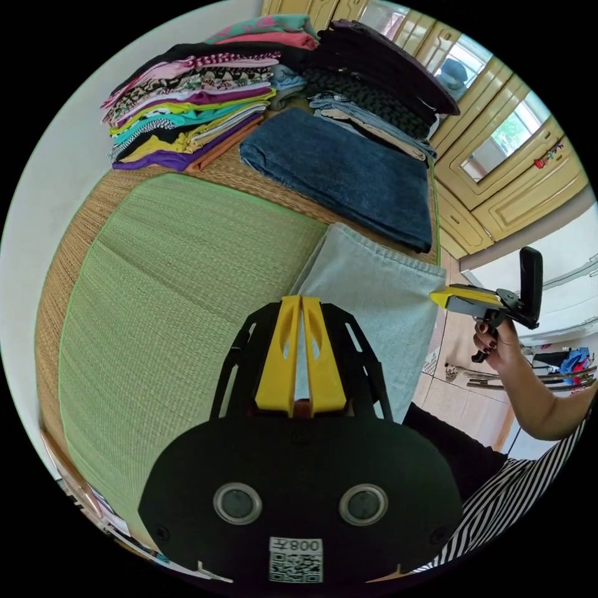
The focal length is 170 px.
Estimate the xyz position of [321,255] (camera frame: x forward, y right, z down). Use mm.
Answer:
(225, 23, -65)

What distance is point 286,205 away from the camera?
25.6 centimetres

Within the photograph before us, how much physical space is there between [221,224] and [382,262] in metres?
0.25

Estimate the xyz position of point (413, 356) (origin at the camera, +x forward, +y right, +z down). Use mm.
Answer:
(210, 154, 71)

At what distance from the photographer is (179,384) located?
0.17m

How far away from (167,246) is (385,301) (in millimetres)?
334

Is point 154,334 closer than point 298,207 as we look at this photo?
Yes

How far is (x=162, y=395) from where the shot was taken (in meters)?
0.16

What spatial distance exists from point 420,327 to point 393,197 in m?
0.22

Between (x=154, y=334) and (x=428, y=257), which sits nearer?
(x=154, y=334)

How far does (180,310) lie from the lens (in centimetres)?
19.4

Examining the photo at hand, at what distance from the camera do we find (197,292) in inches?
7.99

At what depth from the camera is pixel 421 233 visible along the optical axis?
244 millimetres

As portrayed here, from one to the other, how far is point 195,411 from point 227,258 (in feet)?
0.66

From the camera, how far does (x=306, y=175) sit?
0.25 metres

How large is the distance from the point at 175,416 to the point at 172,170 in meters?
0.47

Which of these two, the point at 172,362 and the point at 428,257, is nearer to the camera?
the point at 172,362

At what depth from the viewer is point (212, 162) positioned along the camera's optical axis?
280mm

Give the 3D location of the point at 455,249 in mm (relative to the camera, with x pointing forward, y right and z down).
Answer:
(1070, 1249, -458)

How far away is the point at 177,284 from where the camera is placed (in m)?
0.20

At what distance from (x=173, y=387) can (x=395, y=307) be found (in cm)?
30.9
